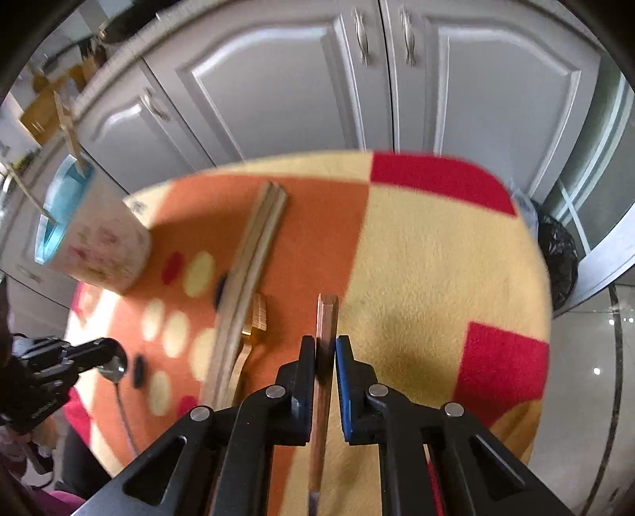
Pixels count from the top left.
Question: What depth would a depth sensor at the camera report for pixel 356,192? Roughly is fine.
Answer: Pixel 356,192 sits about 189 mm away.

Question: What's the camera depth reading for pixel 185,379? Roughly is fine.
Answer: It's roughly 160 mm from the lens.

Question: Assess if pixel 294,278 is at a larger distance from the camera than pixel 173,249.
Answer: No

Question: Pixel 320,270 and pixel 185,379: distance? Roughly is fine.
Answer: Around 134 mm, point to point.

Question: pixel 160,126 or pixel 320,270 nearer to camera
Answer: That would be pixel 320,270.

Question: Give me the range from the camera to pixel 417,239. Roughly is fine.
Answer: About 161 mm from the camera.

